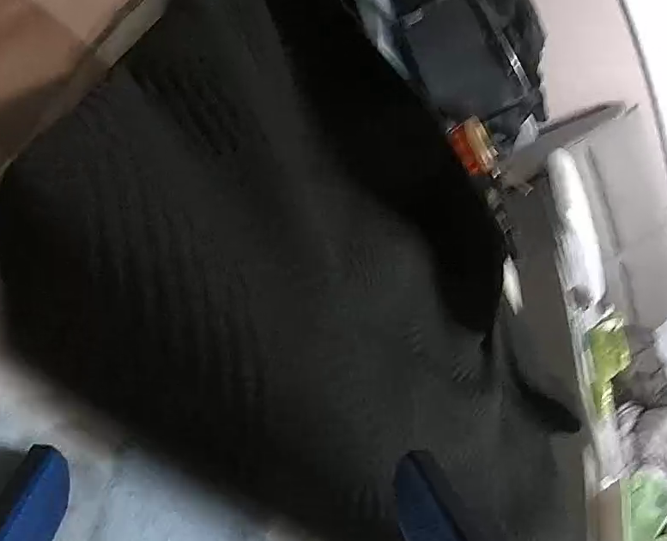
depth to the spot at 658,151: 3.1 m
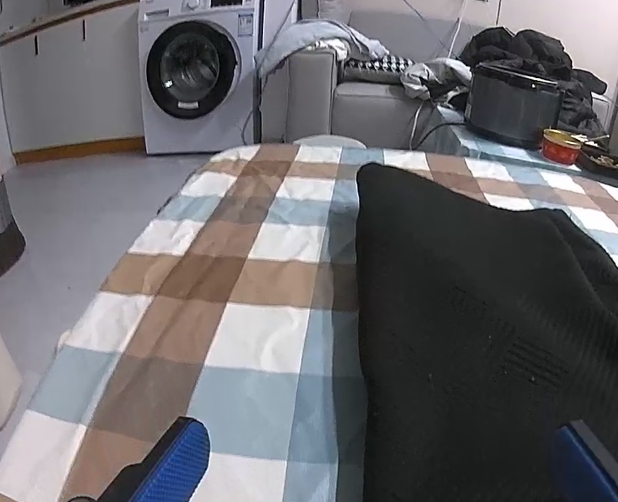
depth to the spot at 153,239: 0.4 m
